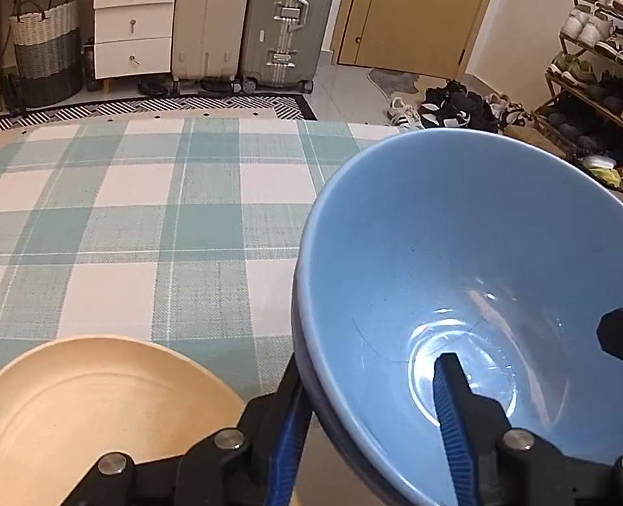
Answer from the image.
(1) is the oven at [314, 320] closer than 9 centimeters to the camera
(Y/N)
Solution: I don't see any oven in this image.
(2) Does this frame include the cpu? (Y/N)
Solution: N
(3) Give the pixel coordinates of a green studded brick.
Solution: I don't see any green studded brick in this image.
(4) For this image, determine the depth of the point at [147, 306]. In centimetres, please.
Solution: 34.5 centimeters, roughly.
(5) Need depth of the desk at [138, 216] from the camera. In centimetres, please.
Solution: I'd say 42.1 centimeters.
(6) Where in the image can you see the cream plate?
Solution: [80, 437]
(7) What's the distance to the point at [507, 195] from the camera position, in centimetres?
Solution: The point at [507, 195] sits about 19.4 centimeters away.
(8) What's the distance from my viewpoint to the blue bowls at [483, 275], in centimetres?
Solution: 20.4 centimeters.
